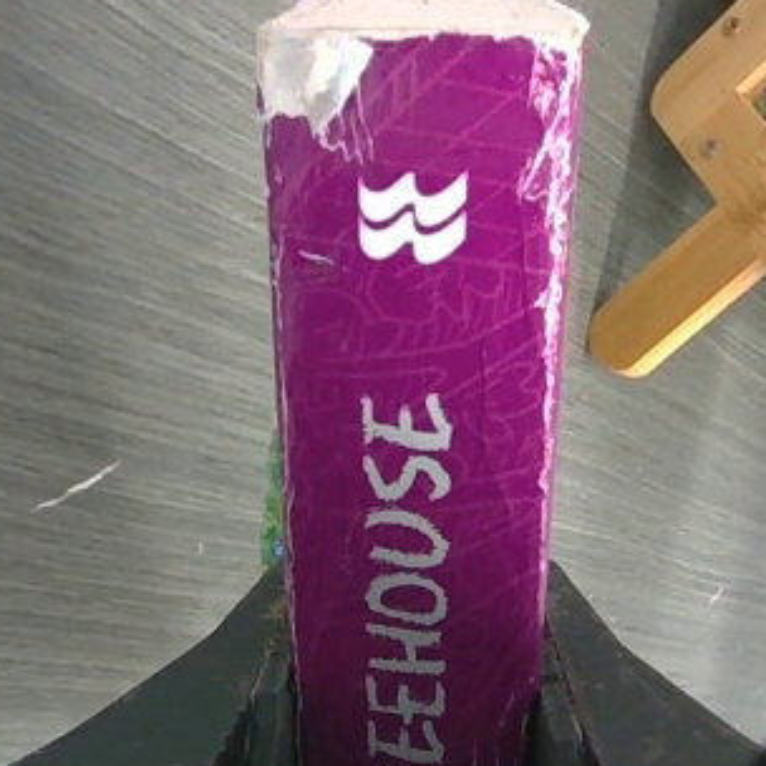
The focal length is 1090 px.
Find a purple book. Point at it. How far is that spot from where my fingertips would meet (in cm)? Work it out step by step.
Where the fingertips would meet: pixel (411, 574), depth: about 14.9 cm
Purple book: pixel (419, 71), depth: about 7.5 cm
Ahead = object depth - fingertip depth = 7.5 - 14.9 = -7.4 cm
Right of the fingertips: about 0.2 cm
Down from the fingertips: about -4.3 cm
Distance = sqrt(ahead^2 + right^2 + down^2) = sqrt((-7.4)^2 + 0.2^2 + (-4.3)^2) = 8.6 cm
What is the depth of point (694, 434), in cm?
48.6
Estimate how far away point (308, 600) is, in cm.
9.3
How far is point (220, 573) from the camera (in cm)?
30.6
